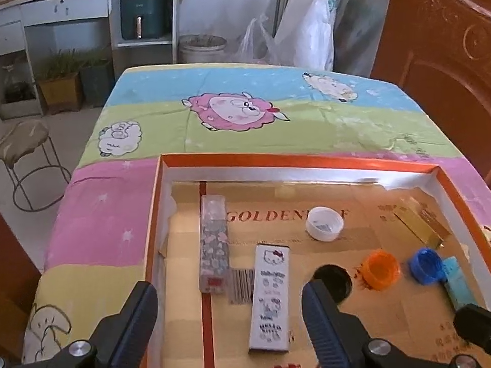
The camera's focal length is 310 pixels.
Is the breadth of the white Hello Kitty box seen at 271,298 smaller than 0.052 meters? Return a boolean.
true

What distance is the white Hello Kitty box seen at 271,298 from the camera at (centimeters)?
19.4 centimeters

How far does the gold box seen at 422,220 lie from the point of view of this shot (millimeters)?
245 millimeters

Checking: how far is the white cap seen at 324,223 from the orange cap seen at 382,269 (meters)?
0.061 meters

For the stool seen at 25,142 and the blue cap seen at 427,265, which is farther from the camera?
the stool

